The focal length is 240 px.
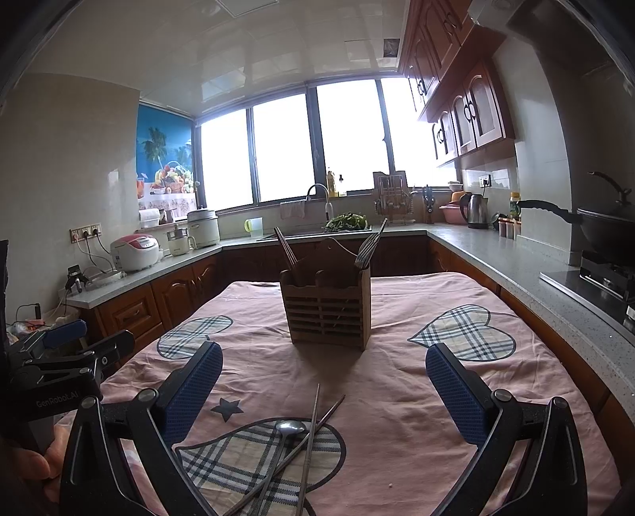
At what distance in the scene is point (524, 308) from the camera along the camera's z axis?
387mm

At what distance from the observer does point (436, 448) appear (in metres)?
0.185

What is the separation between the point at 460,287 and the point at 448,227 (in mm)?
1030

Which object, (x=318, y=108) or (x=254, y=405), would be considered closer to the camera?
(x=254, y=405)

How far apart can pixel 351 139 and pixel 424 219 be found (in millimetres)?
1011

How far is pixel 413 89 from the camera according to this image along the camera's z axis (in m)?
1.490

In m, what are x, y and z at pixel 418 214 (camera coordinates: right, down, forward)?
(0.729, -0.446, 1.738)

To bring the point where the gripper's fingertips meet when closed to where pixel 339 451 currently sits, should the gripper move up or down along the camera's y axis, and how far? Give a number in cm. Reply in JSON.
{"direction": "down", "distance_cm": 15.5}

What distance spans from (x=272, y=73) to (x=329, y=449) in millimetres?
2450

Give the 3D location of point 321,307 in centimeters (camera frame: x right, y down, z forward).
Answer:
(-0.2, 5.8, 40.8)

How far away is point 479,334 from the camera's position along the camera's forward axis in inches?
14.20

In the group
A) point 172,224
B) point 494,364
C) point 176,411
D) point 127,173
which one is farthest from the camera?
point 172,224

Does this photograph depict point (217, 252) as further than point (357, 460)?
Yes

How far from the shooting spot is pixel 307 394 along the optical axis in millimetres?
307

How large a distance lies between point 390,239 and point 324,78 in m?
1.757

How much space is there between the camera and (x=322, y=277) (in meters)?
0.403

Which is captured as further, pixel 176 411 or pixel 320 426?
pixel 320 426

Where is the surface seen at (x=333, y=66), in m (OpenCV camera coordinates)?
(0.097, -1.835, 1.609)

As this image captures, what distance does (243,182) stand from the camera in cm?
231.3

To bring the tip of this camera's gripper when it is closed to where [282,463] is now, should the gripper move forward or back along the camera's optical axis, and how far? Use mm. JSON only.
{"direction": "forward", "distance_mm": 66}

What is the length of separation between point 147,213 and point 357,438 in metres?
2.040

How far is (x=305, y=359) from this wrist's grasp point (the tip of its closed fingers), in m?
0.286

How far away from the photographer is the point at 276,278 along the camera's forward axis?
1682 millimetres

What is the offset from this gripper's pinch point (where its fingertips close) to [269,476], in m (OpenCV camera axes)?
(-0.054, 0.167, 0.047)

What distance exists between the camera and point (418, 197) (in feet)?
5.598

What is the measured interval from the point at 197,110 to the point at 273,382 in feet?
9.416

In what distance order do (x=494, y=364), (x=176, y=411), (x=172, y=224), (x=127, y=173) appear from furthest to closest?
(x=172, y=224) → (x=127, y=173) → (x=494, y=364) → (x=176, y=411)
